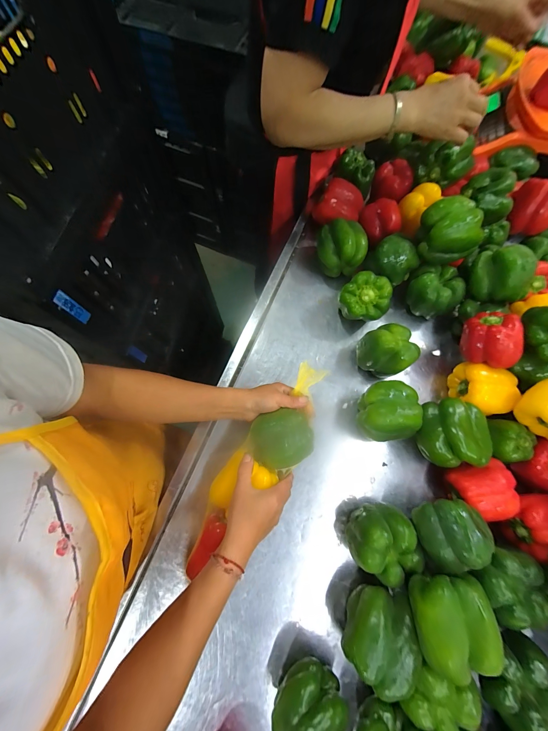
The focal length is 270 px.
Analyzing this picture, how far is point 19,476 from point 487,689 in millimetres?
611

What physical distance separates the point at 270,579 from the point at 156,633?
20.0cm

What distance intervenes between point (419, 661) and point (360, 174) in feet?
2.657

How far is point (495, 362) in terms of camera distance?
450 mm

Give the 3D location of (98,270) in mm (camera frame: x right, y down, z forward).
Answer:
(-301, -162, 460)

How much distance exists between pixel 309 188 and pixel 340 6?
0.300 metres

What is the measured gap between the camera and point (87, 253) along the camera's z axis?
427 mm

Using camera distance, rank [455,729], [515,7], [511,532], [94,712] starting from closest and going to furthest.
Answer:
[94,712]
[455,729]
[511,532]
[515,7]

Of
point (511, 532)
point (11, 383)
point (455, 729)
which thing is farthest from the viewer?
point (511, 532)

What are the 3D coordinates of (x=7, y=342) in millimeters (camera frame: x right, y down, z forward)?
(-222, -19, 224)

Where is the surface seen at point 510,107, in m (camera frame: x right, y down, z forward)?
(0.563, -0.615, 0.641)

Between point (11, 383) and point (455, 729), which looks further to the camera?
point (455, 729)

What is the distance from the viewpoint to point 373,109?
0.420m

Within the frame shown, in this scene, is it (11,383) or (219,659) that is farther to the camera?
(219,659)

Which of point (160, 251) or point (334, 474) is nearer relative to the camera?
point (334, 474)

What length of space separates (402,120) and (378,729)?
862 mm

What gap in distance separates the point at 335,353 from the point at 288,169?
0.427 meters

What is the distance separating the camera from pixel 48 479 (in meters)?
0.195

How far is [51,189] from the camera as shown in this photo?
1.154 feet

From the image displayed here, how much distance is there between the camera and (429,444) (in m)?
0.427

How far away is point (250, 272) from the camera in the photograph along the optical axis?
151.0 cm

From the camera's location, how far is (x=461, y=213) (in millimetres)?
454

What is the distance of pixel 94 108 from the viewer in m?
0.379
